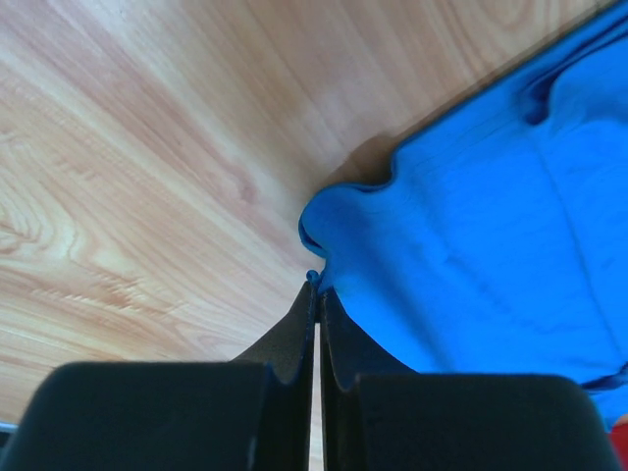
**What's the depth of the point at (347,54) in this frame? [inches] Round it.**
The point at (347,54) lies at roughly 5 inches from the camera.

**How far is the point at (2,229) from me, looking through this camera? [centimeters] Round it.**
In this image, the depth of the point at (2,229) is roughly 15 centimeters.

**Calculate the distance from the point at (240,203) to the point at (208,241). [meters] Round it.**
As the crow flies, the point at (240,203) to the point at (208,241) is 0.03 meters.

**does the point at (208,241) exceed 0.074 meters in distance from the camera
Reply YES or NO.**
YES

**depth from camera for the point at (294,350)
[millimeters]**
From the lens, the point at (294,350) is about 82 millimeters away.

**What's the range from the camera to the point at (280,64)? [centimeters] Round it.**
From the lens, the point at (280,64) is about 12 centimeters away.

